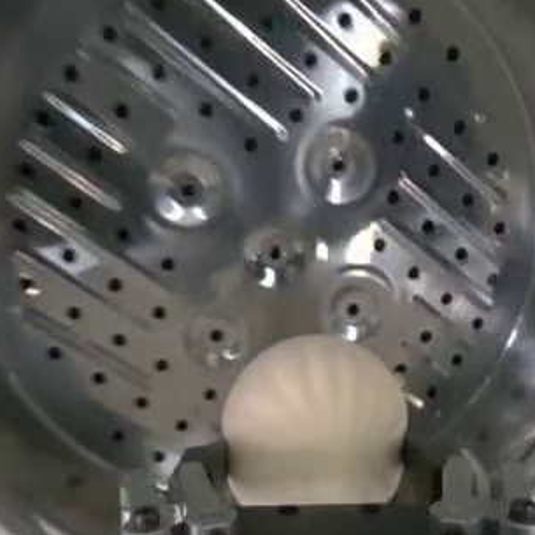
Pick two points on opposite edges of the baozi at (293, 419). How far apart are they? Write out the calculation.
Actual size ≈ 7.3 cm
Endpoints: (221, 421), (407, 418)
Apparent size = √((407 − 221)² + (421 − 418)²) = 186 px
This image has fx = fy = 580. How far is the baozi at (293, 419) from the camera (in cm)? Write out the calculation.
Depth = focal length × actual size ÷ apparent size = 580 × 7.3 ÷ 186 = 22.8 cm
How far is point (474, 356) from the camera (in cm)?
29.2
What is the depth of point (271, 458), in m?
0.215
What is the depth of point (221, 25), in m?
0.224
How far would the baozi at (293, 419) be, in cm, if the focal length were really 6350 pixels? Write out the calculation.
Depth = focal length × actual size ÷ apparent size = 6350 × 7.3 ÷ 186 = 249.2 cm
